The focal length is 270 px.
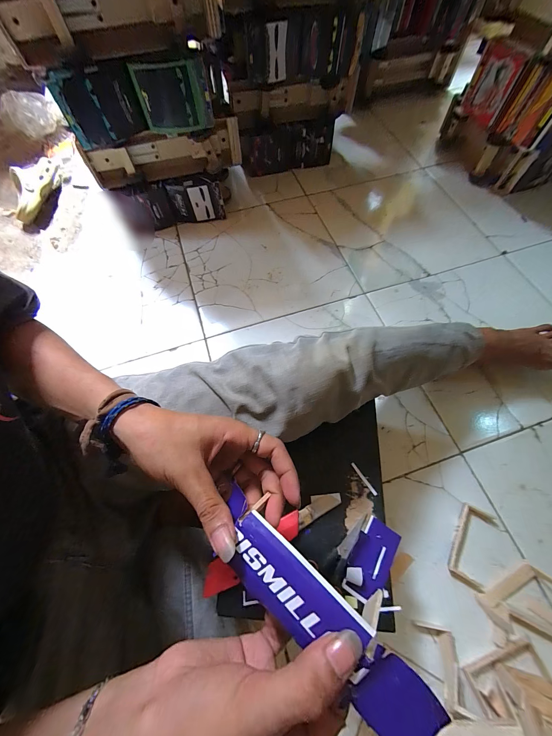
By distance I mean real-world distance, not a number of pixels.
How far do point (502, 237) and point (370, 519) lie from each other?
2.643 ft

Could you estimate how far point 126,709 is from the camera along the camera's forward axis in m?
0.155

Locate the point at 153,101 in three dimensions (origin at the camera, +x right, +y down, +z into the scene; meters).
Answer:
(-0.240, -0.521, 0.529)

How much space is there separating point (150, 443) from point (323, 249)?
687 mm

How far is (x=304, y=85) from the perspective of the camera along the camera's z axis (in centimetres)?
71.9

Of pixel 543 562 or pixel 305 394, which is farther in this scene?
pixel 543 562

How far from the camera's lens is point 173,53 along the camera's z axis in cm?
48.8

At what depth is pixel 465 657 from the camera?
0.377 m

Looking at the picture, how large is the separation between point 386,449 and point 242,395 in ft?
1.121

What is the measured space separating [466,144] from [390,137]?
0.781 ft

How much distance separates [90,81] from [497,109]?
0.941 m

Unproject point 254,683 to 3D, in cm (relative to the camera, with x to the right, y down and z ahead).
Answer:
(-1.1, 17.2, 14.7)

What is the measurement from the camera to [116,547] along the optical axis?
0.342 metres

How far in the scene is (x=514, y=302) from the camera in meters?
0.627

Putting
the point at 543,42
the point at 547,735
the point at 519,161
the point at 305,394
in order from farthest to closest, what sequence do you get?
1. the point at 519,161
2. the point at 543,42
3. the point at 547,735
4. the point at 305,394

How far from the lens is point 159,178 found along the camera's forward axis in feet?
2.196

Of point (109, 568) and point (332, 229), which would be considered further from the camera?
point (332, 229)

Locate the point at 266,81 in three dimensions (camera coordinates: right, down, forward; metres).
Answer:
(-0.023, -0.710, 0.670)

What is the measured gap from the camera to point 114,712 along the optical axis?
15.8 cm

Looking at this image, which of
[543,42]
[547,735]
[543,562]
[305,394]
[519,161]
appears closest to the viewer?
[305,394]

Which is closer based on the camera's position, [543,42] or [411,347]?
[411,347]

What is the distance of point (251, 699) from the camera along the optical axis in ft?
0.465

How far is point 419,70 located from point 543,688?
153.2cm
